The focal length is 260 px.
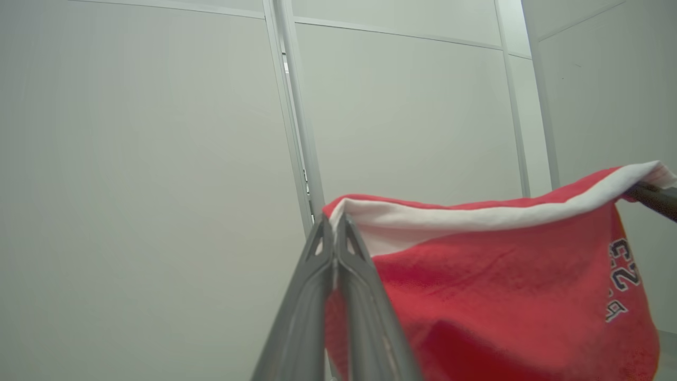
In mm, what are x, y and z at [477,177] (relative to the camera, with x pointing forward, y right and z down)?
(1040, 558, -105)

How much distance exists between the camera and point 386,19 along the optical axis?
87.0 centimetres

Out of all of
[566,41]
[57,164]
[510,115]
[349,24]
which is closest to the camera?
[57,164]

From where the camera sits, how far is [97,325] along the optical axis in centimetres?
49.4

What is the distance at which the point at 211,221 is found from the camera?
0.61m

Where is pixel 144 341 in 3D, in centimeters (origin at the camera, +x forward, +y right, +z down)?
(53.0, -41.2, 29.2)

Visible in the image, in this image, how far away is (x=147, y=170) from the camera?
1.821 feet

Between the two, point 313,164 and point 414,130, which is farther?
point 414,130

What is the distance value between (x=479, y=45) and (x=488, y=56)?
6.5 cm

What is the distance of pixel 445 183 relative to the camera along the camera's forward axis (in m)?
0.96

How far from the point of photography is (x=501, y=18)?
3.700ft

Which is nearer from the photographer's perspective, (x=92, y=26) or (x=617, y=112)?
(x=92, y=26)

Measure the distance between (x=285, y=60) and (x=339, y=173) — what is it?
1.157 ft

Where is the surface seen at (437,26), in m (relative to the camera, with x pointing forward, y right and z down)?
(0.974, 0.376, -0.678)

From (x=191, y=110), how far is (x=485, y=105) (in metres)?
1.09

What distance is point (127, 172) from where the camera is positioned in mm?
538

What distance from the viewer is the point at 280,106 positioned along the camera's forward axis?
70.3 centimetres

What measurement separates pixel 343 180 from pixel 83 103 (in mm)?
619

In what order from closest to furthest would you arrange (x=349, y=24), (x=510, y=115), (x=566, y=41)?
(x=349, y=24)
(x=566, y=41)
(x=510, y=115)

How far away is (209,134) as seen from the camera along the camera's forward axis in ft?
2.03

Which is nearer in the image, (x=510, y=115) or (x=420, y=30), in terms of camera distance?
(x=420, y=30)

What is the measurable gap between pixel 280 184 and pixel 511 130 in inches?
42.55

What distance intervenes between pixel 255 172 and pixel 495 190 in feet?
3.20
